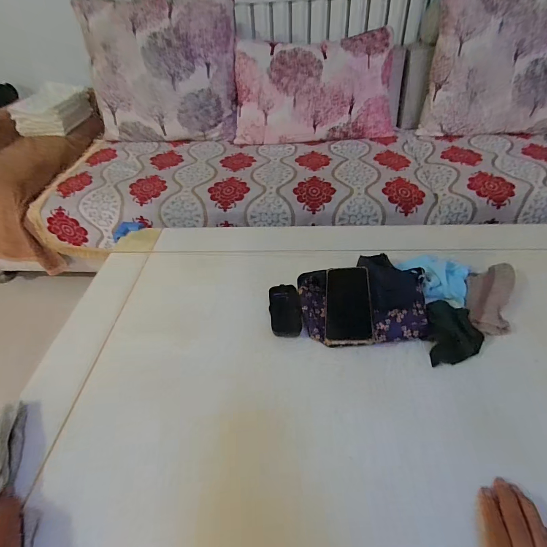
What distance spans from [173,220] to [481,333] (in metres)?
0.91

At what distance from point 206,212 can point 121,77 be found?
27.60 inches

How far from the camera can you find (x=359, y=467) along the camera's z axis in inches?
16.23

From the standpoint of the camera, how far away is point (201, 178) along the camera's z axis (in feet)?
3.78

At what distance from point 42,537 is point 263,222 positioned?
33.82 inches

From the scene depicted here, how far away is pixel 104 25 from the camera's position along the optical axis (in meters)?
1.19

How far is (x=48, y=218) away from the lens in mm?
1092

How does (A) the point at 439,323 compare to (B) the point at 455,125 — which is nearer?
(A) the point at 439,323

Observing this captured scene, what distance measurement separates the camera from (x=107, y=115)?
1365 millimetres

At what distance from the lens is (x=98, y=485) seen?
40.7 centimetres

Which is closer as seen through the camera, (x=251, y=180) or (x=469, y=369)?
(x=469, y=369)

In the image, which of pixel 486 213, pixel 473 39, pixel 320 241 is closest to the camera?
pixel 320 241

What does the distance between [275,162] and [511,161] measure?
0.84 metres

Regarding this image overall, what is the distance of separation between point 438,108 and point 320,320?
118.6cm

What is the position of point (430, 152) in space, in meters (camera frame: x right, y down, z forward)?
(0.601, -0.462, 1.260)

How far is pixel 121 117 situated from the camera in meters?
1.34

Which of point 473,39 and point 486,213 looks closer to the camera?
point 486,213

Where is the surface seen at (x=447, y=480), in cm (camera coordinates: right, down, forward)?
(21.3, 25.4, 40.4)

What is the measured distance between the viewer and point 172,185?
1.13 metres

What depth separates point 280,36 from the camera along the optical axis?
1483mm

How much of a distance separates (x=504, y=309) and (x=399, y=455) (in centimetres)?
32.7

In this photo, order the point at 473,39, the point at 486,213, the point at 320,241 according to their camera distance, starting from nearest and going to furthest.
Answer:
the point at 320,241
the point at 486,213
the point at 473,39

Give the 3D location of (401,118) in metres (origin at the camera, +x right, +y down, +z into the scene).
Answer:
(0.575, -0.699, 1.486)
